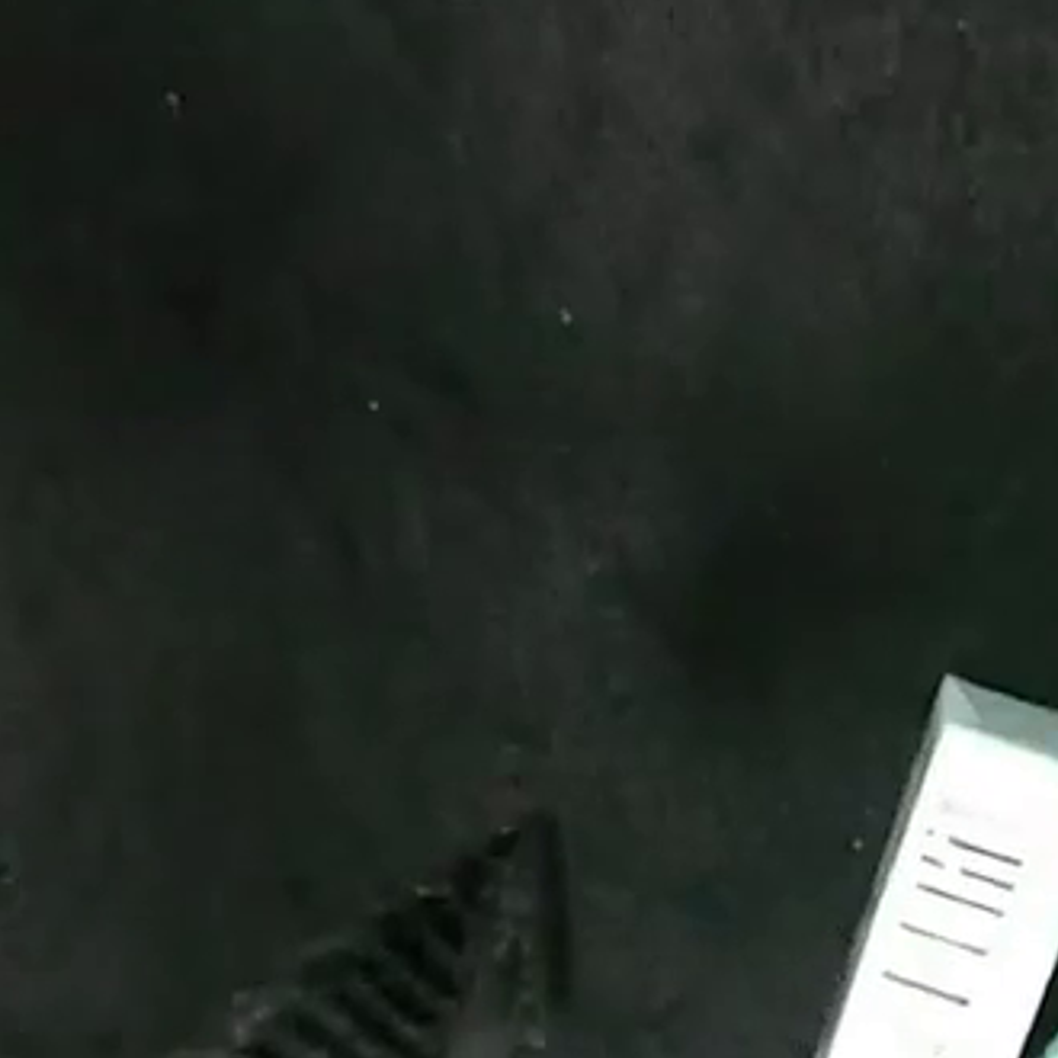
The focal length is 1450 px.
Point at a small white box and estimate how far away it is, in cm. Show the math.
Pixel: (1017, 787)
Endpoints: (849, 976), (1025, 1036)
Apparent size = √((1025 - 849)² + (1036 - 976)²) = 186 px
Physical size ≈ 1.8 cm
Depth = focal length × physical size / apparent size = 1450 × 1.8 / 186 = 14.0 cm
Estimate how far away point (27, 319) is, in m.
0.148
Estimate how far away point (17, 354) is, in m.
0.150
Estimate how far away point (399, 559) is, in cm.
14.8
